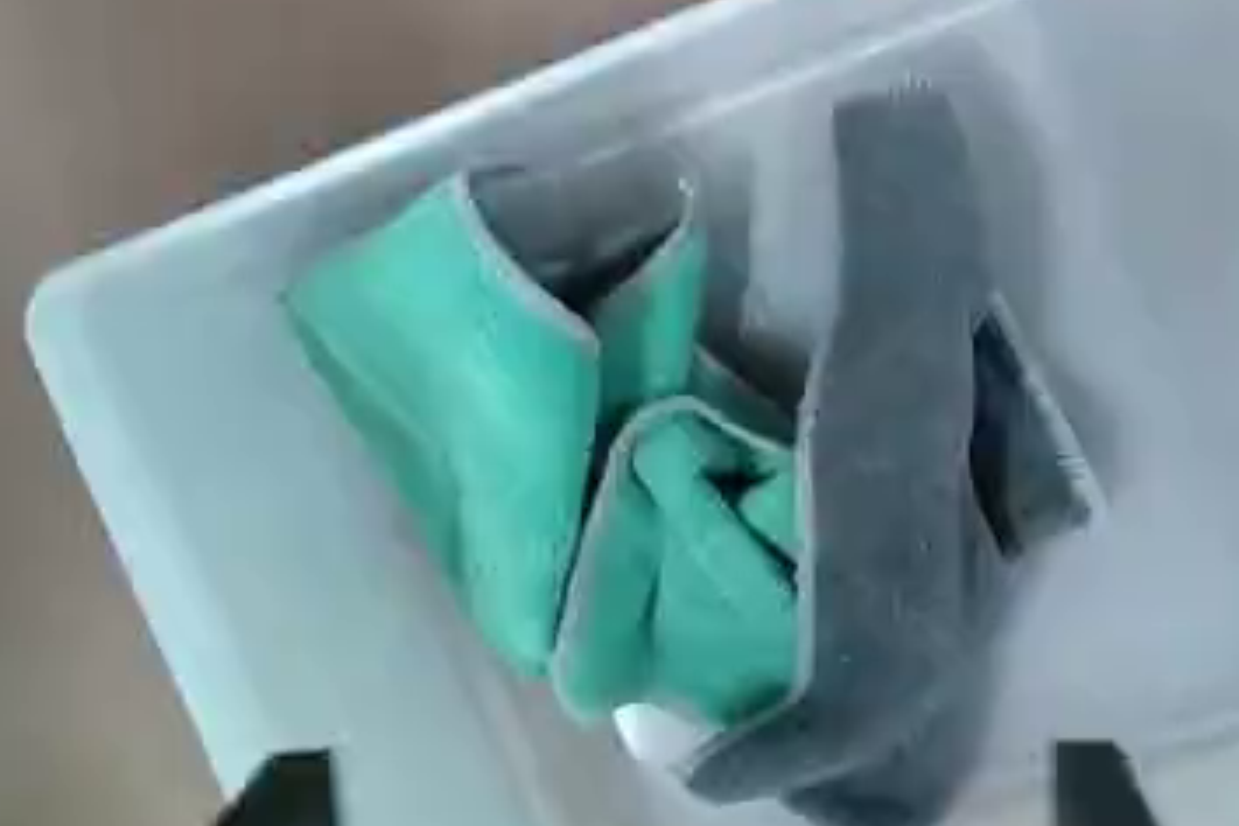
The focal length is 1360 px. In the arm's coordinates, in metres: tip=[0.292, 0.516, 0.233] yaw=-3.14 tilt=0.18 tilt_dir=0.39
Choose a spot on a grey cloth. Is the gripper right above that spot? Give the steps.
Grey cloth: at (943, 467)
Spot straight below the gripper: (877, 371)
Offset right in the picture ≈ 0.017 m
Offset up in the picture ≈ -0.023 m
Picture right, in the arm's axes = (cos(yaw), sin(yaw)) = (cos(-3.14), sin(-3.14)) = (-1.000, -0.002)
Picture up, in the arm's axes = (-sin(yaw), cos(yaw)) = (0.002, -1.000)
Move = offset right × picture right + offset up × picture up = 0.017 × (-1.000, -0.002) + (-0.023) × (0.002, -1.000) = (-0.017, 0.023) m
Goal = tip + move = (0.292, 0.516) + (-0.017, 0.023) = (0.275, 0.539) m
Distance to move = √((-0.017)² + 0.023²) = 0.029 m
Lined up (within 0.02 m)? 0.029 ≥ 0.02, so no
